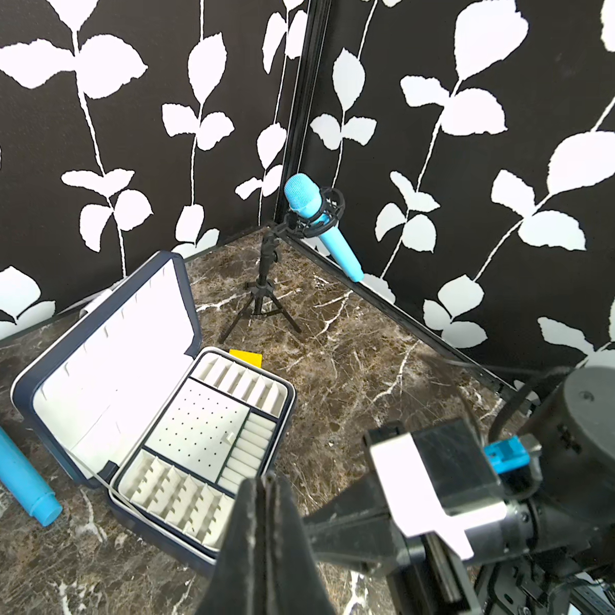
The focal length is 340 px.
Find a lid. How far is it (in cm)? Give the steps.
Position in the image: (91, 393)
Endpoints: (45, 445), (193, 298)
Apparent size = √((193 − 45)² + (445 − 298)²) = 209 px
Physical size ≈ 23.4 cm
Depth = focal length × physical size ÷ apparent size = 340 × 23.4 ÷ 209 = 38.1 cm
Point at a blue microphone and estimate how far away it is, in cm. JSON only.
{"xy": [303, 195], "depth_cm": 49.1}
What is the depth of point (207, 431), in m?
0.45
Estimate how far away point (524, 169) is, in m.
0.56
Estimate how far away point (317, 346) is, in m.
0.67
